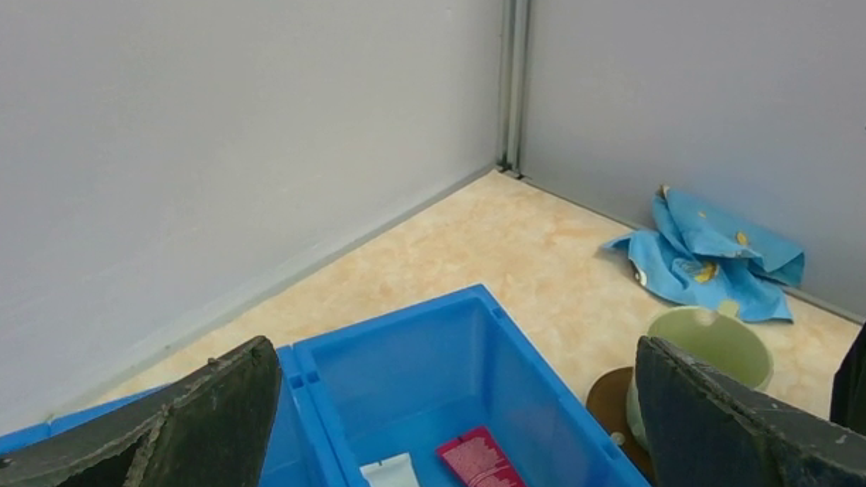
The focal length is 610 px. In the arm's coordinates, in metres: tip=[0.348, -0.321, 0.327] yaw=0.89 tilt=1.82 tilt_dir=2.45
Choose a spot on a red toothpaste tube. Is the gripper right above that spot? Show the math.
Red toothpaste tube: at (473, 456)
Going straight down, the gripper lands: below the image
Gap right in the image ≈ 0.007 m
Gap up in the image ≈ 0.186 m
Image right, in the arm's axes = (cos(yaw), sin(yaw)) = (cos(0.89), sin(0.89)) = (0.629, 0.777)
Image up, in the arm's axes = (-sin(yaw), cos(yaw)) = (-0.777, 0.629)
Move = gap right × image right + gap up × image up = 0.007 × (0.629, 0.777) + 0.186 × (-0.777, 0.629) = (-0.140, 0.122) m
Goal = tip + move = (0.348, -0.321) + (-0.140, 0.122) = (0.208, -0.199) m
Distance to move = √((-0.140)² + 0.122²) = 0.186 m
Lined up (within 0.02 m)? 0.186 ≥ 0.02, so no
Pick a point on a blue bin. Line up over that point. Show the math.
Blue bin: at (430, 371)
Going straight down, the gripper lands: below the image
Gap right in the image ≈ -0.025 m
Gap up in the image ≈ 0.245 m
Image right, in the arm's axes = (cos(yaw), sin(yaw)) = (cos(0.89), sin(0.89)) = (0.629, 0.777)
Image up, in the arm's axes = (-sin(yaw), cos(yaw)) = (-0.777, 0.629)
Move = gap right × image right + gap up × image up = -0.025 × (0.629, 0.777) + 0.245 × (-0.777, 0.629) = (-0.206, 0.135) m
Goal = tip + move = (0.348, -0.321) + (-0.206, 0.135) = (0.142, -0.186) m
Distance to move = √((-0.206)² + 0.135²) = 0.246 m
Lined up already (within 0.02 m)? 0.246 ≥ 0.02, so no
